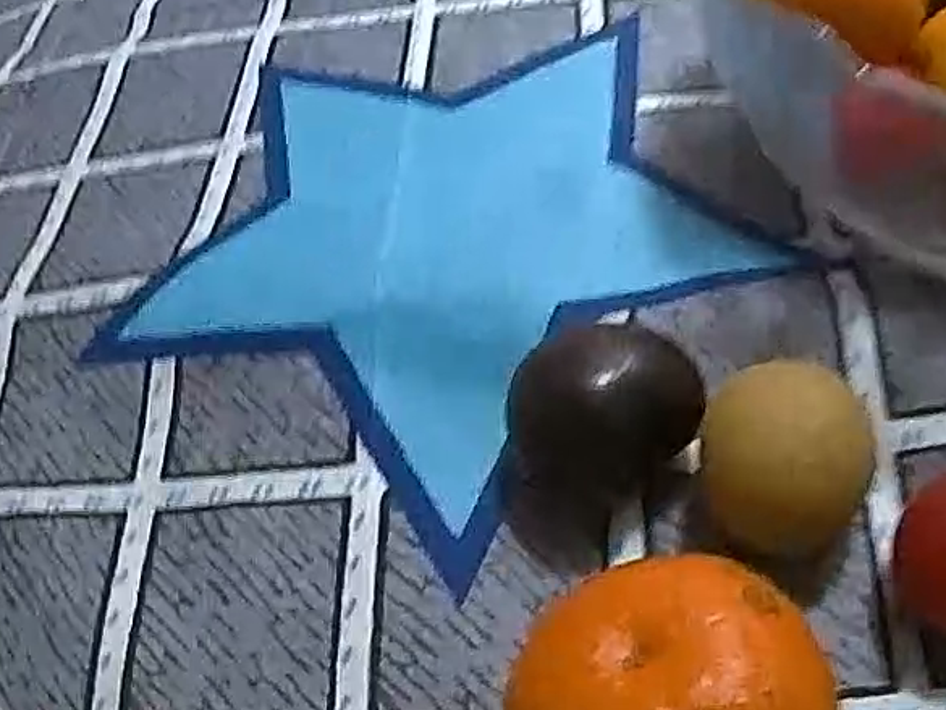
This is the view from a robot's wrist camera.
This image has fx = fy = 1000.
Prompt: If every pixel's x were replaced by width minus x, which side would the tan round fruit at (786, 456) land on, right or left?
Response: left

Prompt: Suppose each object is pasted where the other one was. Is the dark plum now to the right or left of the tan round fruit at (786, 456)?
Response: right

